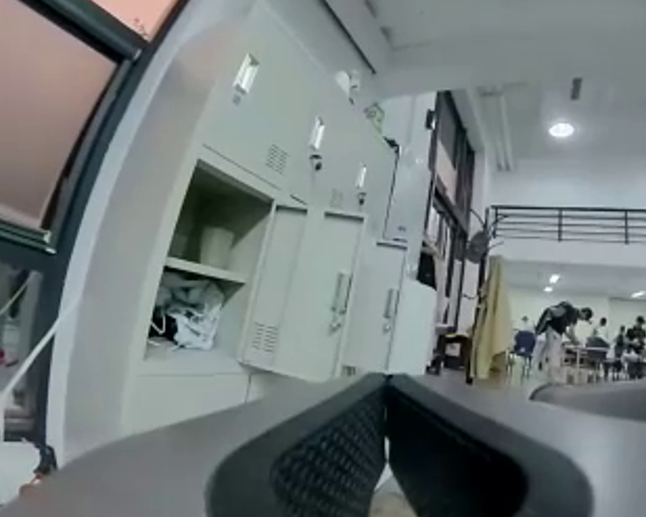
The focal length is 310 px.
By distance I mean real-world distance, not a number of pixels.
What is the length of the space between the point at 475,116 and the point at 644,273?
4.697 meters

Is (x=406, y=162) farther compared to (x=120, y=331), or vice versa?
(x=406, y=162)

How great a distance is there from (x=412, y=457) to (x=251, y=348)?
732 millimetres

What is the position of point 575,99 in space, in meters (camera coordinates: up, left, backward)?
(2.587, -4.129, -3.810)

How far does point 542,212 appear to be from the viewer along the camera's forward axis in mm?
5683

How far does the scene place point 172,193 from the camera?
23.57 inches

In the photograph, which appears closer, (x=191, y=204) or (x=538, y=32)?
(x=191, y=204)

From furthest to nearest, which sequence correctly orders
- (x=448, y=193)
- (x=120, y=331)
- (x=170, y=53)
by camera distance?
(x=448, y=193)
(x=170, y=53)
(x=120, y=331)

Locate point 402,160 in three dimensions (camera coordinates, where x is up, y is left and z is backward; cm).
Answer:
(46.4, -37.0, -141.0)

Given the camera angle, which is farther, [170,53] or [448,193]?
[448,193]

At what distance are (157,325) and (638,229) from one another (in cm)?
759.7

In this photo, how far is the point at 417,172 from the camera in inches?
60.96

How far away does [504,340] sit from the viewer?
6.384ft

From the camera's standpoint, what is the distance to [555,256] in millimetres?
5469

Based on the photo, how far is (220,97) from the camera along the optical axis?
2.119 ft

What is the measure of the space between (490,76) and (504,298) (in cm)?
150.1

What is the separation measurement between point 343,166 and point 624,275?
22.769 feet

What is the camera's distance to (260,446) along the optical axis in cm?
7.1

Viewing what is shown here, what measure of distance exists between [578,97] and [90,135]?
609.6cm

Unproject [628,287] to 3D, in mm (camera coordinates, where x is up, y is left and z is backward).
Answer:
(-792, -6222, -4791)

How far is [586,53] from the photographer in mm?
1206

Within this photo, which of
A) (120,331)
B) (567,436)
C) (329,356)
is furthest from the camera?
(329,356)

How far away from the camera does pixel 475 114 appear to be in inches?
190.85
